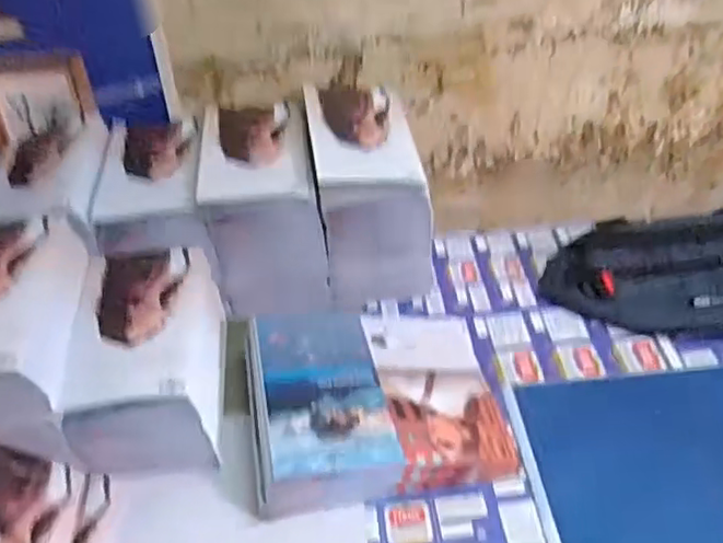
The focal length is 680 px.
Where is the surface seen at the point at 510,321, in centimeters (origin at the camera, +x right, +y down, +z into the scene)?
(15.4, 5.1, 70.6)

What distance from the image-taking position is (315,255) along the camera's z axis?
69.3cm

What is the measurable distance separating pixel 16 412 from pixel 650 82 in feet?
2.464

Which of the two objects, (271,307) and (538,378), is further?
(271,307)

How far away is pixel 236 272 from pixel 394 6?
325mm

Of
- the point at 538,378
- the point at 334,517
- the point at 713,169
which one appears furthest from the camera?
the point at 713,169

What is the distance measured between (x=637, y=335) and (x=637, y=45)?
13.30 inches

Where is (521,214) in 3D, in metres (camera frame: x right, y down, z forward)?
(0.213, -0.077, 0.909)

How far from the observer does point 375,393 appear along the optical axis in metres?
0.589

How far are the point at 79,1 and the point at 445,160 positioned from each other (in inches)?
17.36

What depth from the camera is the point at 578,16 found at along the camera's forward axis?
2.447 ft

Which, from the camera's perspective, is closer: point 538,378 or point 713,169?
point 538,378

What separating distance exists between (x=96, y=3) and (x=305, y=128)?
0.242 meters

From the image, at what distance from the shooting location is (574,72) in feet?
2.589

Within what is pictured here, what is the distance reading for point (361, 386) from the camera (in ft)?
1.946

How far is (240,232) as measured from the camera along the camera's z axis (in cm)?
66.0

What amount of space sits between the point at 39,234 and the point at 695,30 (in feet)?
2.392

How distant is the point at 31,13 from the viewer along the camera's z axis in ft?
2.218

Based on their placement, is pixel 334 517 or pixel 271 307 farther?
pixel 271 307

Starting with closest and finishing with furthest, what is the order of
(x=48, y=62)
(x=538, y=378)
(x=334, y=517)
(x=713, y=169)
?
(x=334, y=517)
(x=538, y=378)
(x=48, y=62)
(x=713, y=169)

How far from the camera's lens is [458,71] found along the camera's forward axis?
771 mm

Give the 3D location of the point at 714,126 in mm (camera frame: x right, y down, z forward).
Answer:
(449, -185, 859)

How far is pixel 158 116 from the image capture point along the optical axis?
756 mm
